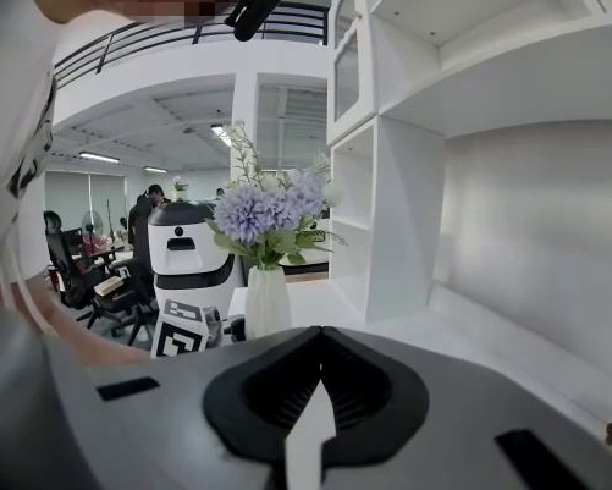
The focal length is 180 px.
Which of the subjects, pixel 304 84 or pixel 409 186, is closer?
pixel 409 186

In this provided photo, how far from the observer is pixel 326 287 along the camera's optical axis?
2.163 ft

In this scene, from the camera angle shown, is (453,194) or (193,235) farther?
(193,235)

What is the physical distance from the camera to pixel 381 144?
1.140 ft

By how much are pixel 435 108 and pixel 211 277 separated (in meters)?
1.246

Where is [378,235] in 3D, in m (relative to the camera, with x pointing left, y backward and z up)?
(-0.162, -0.393, 0.022)

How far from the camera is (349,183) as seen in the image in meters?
0.624

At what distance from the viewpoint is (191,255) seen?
1030mm

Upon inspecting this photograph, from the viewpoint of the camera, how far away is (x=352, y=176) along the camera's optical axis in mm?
618

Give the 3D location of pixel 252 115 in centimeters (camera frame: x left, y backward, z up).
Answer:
(53.1, -151.5, 121.7)

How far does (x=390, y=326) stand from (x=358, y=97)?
2.016 ft

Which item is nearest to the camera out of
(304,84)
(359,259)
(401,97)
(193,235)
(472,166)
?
(401,97)

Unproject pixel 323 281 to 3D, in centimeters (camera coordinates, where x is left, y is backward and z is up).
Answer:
(-6.6, -71.6, -14.5)

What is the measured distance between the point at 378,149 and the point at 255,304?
1.235 feet

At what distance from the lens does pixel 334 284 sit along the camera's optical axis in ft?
2.215

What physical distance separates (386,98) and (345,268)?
56.6 centimetres

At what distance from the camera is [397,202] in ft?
1.271

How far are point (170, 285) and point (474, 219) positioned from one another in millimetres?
1478

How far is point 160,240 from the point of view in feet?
3.146

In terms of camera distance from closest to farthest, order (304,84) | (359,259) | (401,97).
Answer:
(401,97), (359,259), (304,84)

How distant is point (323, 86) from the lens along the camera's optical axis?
1.640 meters

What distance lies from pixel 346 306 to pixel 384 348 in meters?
0.487
